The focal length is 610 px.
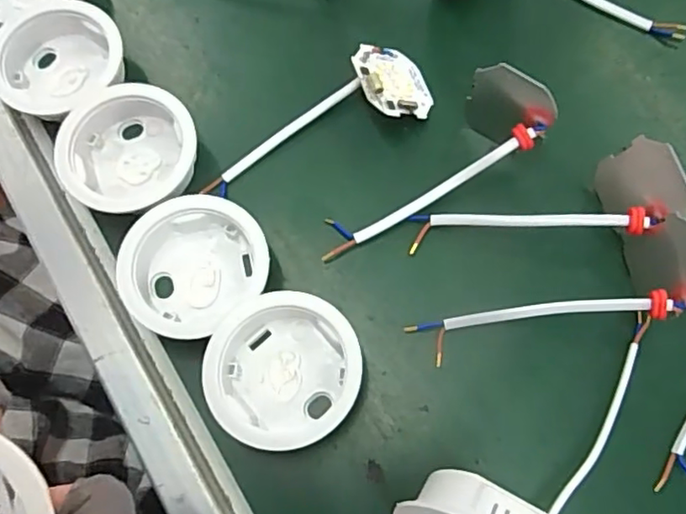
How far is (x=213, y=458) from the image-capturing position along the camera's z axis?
30.1 cm

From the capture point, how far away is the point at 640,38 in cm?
35.2

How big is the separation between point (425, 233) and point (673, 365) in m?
0.142

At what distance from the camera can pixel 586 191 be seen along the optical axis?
328 millimetres

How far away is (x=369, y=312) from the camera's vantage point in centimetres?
31.1

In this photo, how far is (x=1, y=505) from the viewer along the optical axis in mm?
183

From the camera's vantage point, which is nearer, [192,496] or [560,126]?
[192,496]

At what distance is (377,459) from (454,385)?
0.052 meters

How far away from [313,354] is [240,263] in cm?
6.4

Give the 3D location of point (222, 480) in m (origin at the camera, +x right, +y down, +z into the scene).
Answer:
(-0.058, 0.109, 0.296)

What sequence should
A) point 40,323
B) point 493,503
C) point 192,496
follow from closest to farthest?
point 493,503, point 192,496, point 40,323

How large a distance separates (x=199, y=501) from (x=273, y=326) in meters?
0.088

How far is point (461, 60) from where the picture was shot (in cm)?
36.1

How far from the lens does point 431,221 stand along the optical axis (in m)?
0.320

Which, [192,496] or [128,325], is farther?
[128,325]

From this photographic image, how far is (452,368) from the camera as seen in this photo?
0.298 m

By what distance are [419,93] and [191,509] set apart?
246 mm

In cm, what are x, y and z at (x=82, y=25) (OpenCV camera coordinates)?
(-14.9, -13.3, 37.1)

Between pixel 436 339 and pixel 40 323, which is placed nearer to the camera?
pixel 436 339

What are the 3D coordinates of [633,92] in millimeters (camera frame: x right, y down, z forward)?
(168, -95, 343)

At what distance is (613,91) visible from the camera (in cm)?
34.4

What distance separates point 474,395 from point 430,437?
3.0 cm

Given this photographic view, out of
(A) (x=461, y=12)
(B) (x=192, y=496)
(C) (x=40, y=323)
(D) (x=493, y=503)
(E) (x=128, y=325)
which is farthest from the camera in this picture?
(C) (x=40, y=323)
